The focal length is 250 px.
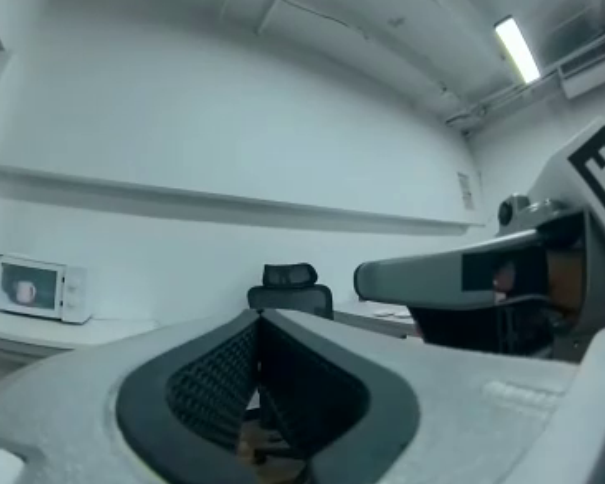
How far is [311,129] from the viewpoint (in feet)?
6.251

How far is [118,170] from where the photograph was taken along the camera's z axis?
3.591 ft

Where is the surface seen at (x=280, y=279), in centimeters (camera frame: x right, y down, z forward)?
(-13.5, 23.8, 156.3)

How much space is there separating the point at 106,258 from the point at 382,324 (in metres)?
1.551

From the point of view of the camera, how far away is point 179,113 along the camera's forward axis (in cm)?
130.9

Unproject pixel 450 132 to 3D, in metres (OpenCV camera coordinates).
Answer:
(2.480, -1.662, 3.602)

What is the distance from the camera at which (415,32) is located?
82.23 inches

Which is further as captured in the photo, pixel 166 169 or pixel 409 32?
pixel 409 32

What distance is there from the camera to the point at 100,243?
1.153 meters

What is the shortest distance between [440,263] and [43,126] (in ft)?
5.788

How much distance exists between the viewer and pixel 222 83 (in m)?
1.498

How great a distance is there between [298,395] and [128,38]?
6.988 ft

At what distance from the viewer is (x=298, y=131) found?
5.985ft

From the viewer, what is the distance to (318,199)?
72.65 inches

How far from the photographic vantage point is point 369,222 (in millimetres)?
2350

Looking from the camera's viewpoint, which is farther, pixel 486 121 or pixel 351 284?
pixel 486 121

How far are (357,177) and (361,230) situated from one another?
47.7 cm

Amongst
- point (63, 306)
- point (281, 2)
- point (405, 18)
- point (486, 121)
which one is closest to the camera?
point (63, 306)

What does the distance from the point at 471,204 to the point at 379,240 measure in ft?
7.484

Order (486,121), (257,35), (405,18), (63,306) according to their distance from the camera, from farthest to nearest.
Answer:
1. (486,121)
2. (405,18)
3. (257,35)
4. (63,306)

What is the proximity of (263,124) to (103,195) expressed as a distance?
1187mm

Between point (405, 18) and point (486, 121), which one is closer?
point (405, 18)

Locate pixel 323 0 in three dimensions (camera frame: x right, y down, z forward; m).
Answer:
(0.276, -2.149, 1.625)
